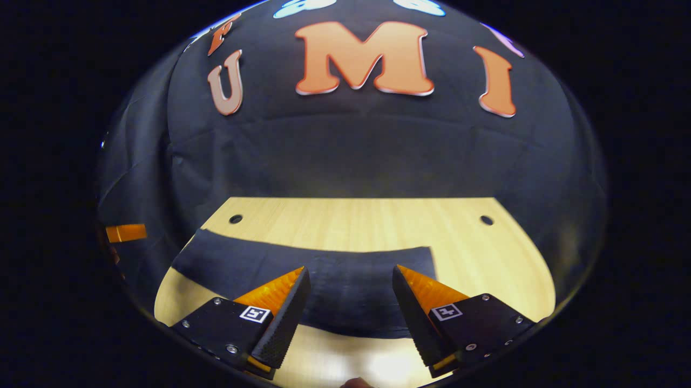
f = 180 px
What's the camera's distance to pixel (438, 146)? 41 cm
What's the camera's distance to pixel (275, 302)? 9 cm
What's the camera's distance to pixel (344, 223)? 47 cm
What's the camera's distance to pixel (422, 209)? 50 cm
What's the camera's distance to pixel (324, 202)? 58 cm
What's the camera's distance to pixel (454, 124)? 36 cm
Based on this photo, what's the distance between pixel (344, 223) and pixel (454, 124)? 44 cm
